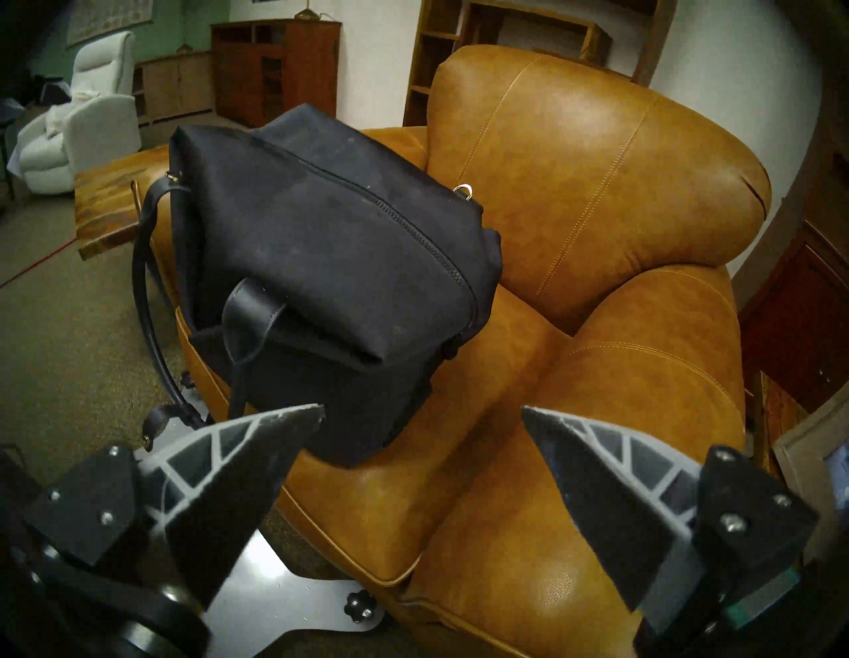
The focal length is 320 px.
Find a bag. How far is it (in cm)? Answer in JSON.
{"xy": [369, 266], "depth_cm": 24.5}
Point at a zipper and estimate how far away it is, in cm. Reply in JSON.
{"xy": [316, 170], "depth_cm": 31.4}
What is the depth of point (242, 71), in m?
2.425
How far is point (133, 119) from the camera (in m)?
1.827
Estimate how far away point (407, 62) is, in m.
1.791
